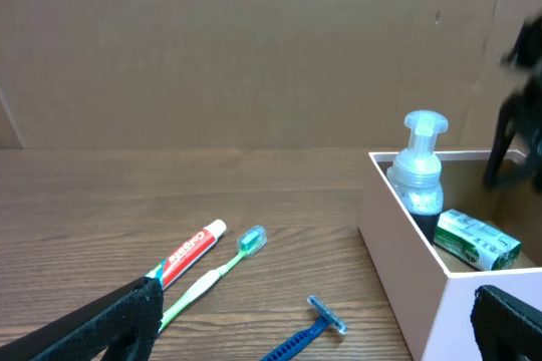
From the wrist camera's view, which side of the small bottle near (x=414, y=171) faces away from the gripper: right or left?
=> right
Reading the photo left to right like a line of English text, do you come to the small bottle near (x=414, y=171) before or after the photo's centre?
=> after
